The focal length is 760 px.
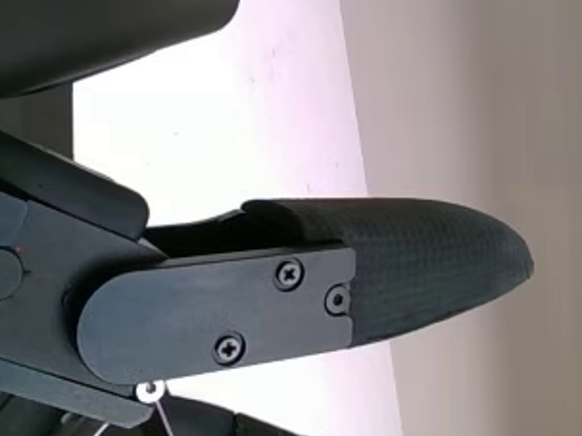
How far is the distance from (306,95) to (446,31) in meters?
0.097

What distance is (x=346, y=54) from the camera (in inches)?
18.57

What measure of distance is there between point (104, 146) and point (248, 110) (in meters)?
0.110

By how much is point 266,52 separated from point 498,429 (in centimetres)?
33.6

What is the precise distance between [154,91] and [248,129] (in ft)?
0.255

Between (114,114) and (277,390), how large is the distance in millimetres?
183

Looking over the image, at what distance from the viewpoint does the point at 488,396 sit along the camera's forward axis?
21.67 inches

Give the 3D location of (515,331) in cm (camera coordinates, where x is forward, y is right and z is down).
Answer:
(51.9, 14.3, 7.2)

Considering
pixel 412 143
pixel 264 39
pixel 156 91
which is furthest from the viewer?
pixel 412 143

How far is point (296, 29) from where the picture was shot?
40.2 cm

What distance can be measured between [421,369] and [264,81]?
0.282 metres

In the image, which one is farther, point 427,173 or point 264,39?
point 427,173

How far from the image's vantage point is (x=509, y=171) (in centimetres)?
47.1

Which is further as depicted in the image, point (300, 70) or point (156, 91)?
point (300, 70)

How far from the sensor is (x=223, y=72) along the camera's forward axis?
1.080 ft

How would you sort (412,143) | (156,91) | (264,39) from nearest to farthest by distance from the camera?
(156,91) → (264,39) → (412,143)

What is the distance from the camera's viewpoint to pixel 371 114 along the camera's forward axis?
48.6cm

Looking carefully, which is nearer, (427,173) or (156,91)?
(156,91)

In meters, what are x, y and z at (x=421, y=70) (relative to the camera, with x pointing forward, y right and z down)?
(0.463, 0.077, -0.089)

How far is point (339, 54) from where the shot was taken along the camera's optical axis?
461mm

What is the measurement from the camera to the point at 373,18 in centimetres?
45.8

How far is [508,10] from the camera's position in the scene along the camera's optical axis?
43.0 cm

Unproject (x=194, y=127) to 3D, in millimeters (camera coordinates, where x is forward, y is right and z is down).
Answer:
(309, -40, -37)
